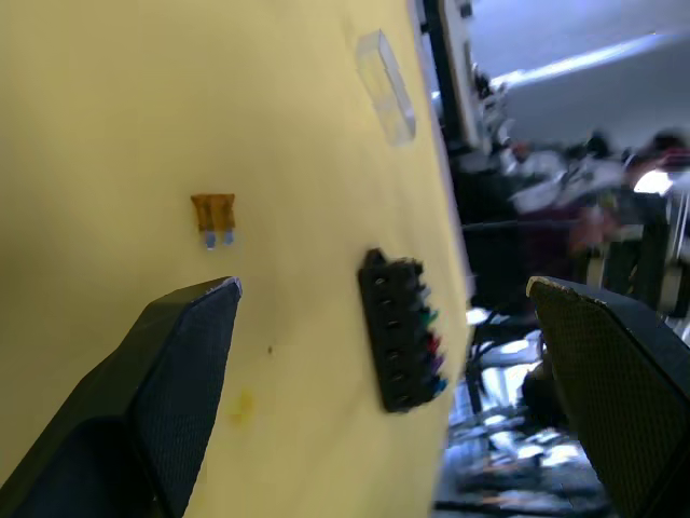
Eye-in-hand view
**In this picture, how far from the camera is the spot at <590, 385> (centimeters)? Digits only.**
7.6

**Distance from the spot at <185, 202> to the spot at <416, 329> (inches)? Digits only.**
6.6

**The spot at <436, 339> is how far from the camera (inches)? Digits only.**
10.8

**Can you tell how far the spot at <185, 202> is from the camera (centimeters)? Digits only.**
13.9

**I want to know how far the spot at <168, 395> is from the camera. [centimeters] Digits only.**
6.4

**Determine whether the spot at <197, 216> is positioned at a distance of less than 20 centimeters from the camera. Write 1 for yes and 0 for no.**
1

